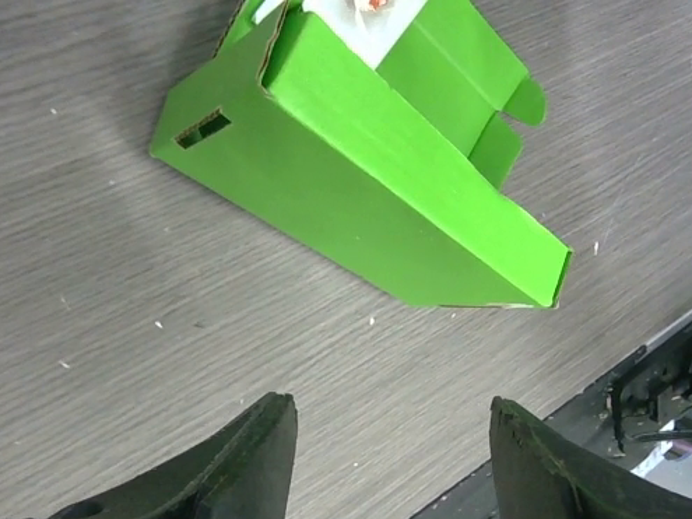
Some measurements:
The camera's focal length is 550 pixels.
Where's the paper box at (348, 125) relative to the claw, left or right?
Left
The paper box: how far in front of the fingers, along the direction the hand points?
0.048 m
